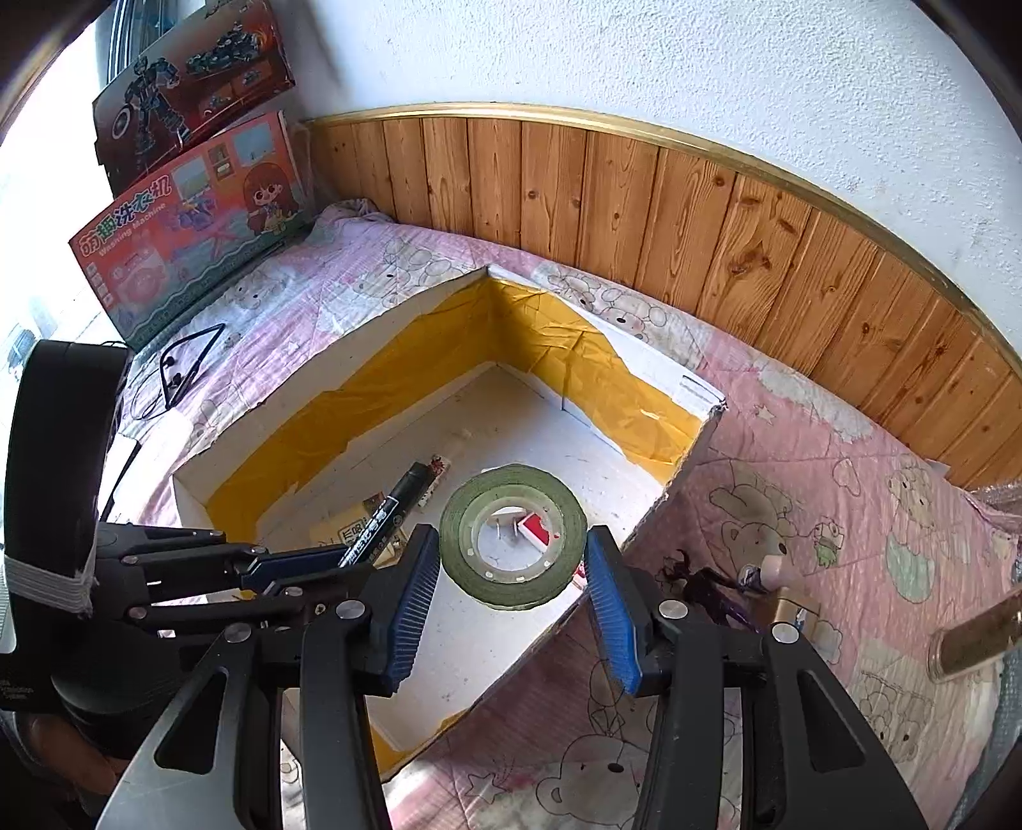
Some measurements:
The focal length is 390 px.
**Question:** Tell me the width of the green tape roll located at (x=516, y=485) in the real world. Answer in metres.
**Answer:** Around 0.047 m, I'd say.

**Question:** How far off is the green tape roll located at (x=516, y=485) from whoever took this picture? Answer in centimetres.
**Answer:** Somewhere near 13.0 cm.

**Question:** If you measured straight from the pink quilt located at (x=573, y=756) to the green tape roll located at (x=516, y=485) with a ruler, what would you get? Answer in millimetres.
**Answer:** About 214 mm.

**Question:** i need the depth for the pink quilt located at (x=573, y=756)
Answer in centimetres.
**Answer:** I'd estimate 19.6 cm.

